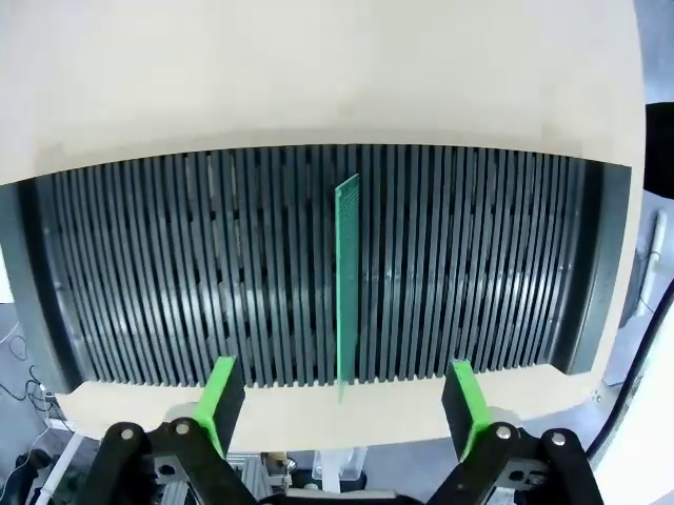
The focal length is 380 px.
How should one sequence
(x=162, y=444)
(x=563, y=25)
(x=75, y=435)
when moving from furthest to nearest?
(x=75, y=435), (x=563, y=25), (x=162, y=444)

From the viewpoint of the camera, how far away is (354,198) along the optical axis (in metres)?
0.23

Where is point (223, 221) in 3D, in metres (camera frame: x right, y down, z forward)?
(-0.074, -0.027, 0.238)

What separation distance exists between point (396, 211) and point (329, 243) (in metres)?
0.05

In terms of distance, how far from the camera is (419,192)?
0.793ft

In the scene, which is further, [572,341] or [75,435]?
[75,435]

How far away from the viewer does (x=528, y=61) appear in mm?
233

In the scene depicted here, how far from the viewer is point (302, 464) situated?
1.48 m

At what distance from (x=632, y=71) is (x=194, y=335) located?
442 millimetres

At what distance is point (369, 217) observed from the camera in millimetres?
243

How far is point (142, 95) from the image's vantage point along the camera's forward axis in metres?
0.23

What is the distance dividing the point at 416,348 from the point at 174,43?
0.943 ft

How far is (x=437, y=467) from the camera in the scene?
1559mm

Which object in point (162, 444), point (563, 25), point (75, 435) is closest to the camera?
point (162, 444)

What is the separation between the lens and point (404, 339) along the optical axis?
0.27 m

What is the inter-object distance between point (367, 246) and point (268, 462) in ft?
4.89

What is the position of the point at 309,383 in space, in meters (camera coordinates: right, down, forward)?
(-0.022, 0.094, 0.282)

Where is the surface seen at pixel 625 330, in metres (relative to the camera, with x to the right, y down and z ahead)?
(1.363, 0.324, 1.390)

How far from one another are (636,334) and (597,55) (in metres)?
1.80

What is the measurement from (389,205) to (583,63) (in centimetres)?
21.5

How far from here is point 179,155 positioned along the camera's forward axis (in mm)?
222

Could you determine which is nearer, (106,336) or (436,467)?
(106,336)
